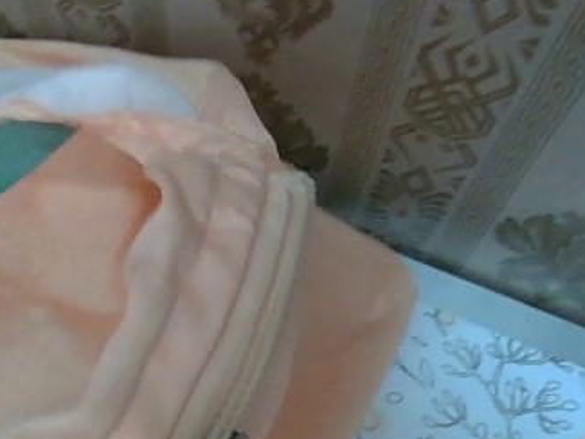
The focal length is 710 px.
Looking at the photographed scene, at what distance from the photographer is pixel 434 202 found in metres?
0.289

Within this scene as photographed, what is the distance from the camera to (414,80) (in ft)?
0.790

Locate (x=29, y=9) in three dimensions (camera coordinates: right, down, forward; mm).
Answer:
(-107, -85, 286)

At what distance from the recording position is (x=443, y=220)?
11.69 inches

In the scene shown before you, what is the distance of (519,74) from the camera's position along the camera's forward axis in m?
0.220

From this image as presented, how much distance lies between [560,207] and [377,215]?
0.253 ft

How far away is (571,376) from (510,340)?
0.027m

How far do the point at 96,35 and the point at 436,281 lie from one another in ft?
0.572

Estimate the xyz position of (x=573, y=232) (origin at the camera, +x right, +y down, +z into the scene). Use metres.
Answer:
(0.105, 0.006, 0.272)

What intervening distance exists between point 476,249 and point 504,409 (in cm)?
6.8

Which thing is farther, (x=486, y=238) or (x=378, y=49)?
(x=486, y=238)

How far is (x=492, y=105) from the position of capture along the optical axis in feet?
0.775

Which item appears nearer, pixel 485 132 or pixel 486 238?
pixel 485 132

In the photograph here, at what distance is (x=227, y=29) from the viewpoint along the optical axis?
0.830ft

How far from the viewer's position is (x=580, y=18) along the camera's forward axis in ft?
0.642

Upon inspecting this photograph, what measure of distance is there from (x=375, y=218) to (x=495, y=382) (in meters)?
0.086

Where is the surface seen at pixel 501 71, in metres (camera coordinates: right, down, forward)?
(0.063, -0.045, 0.222)

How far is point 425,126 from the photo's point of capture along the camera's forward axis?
25.7 centimetres

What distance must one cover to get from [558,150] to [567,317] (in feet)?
0.347

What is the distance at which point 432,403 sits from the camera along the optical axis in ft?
0.896
